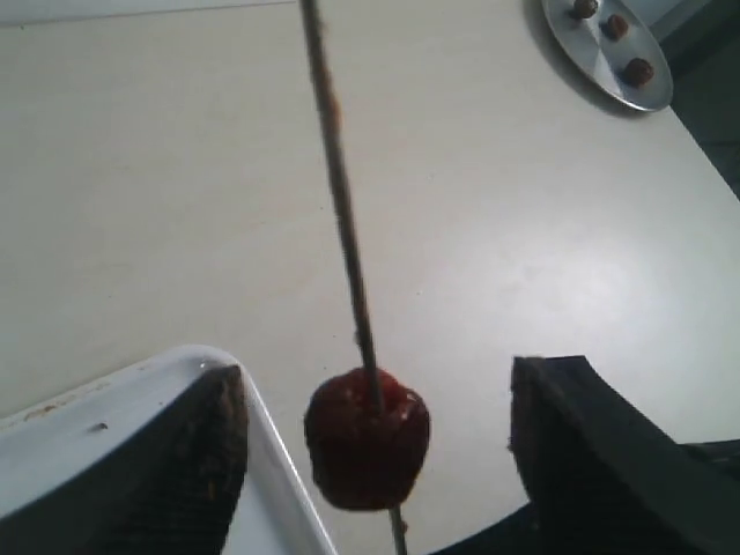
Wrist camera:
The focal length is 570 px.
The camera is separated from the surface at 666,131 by 66.2 cm.
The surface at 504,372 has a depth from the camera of 39.2 cm.
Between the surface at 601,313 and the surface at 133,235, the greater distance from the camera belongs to the surface at 601,313.
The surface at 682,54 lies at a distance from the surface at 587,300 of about 196.6 cm.
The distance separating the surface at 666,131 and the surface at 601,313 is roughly 31.2 cm.
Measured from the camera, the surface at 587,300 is 46.7 cm away.
